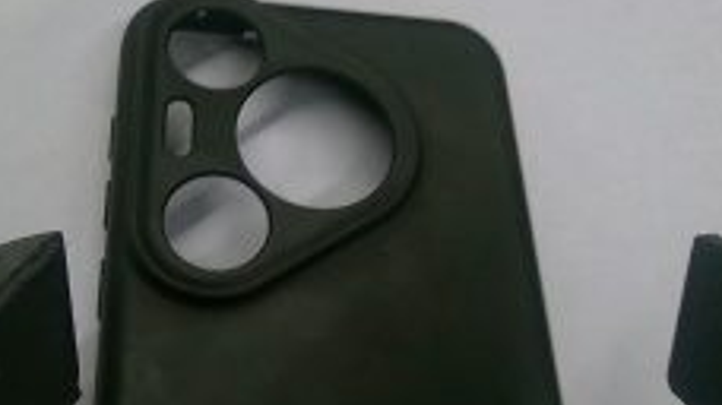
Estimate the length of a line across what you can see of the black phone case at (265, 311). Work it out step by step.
Physical size ~ 7.6 cm
Endpoints: (102, 311), (543, 311)
Size in pixels = 543 - 102 = 441 px
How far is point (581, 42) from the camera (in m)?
0.16
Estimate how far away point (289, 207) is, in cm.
12.0
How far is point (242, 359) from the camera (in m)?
0.11
